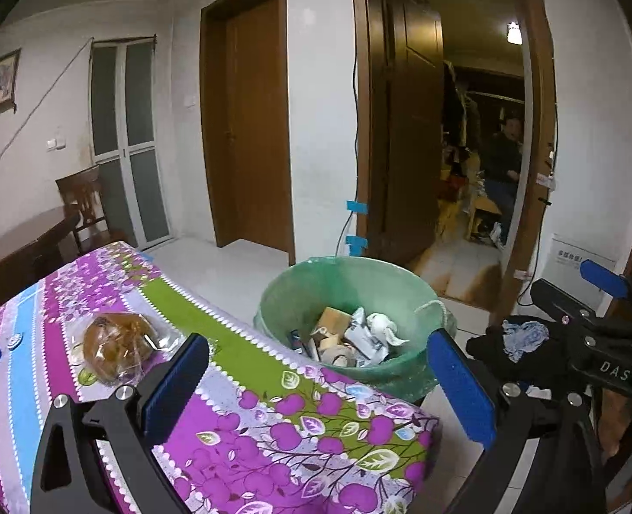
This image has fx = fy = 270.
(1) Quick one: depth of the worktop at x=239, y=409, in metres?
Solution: 0.189 meters, roughly.
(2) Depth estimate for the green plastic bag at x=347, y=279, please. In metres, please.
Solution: The green plastic bag at x=347, y=279 sits about 0.457 meters away.
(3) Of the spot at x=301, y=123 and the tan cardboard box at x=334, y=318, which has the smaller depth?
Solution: The tan cardboard box at x=334, y=318.
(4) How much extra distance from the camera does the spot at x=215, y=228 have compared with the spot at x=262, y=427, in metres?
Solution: 2.027 meters.
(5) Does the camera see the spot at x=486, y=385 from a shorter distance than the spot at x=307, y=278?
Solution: yes
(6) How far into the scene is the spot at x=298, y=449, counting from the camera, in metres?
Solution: The spot at x=298, y=449 sits about 0.159 meters away.
